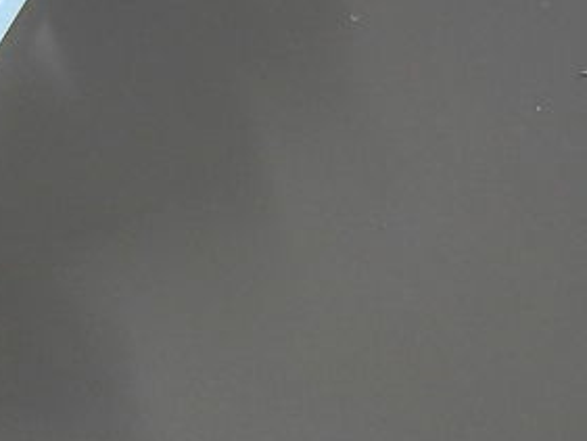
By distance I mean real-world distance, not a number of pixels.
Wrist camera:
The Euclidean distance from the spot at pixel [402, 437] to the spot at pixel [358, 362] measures 3.3 cm.
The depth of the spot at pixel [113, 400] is 38.7 cm.
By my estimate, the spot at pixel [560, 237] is 35.3 cm from the camera.
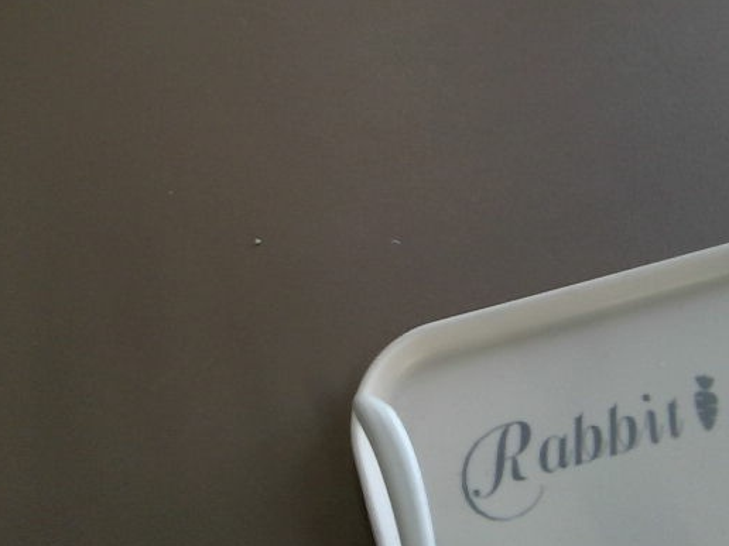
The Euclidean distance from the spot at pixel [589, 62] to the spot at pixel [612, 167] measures 5.0 cm.
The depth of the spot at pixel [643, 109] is 25.4 cm.
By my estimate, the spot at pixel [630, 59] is 26.4 cm from the camera.
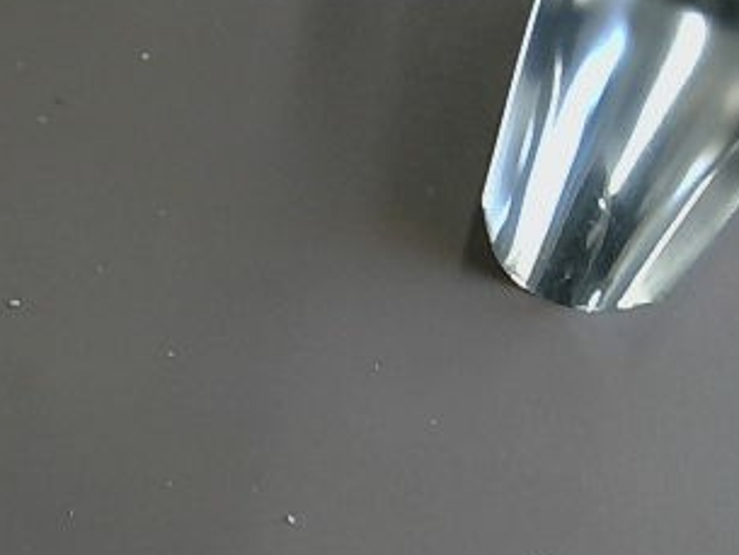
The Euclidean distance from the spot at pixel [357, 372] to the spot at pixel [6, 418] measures 12.5 cm.
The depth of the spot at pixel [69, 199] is 40.8 cm.
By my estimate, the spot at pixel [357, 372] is 39.8 cm from the camera.
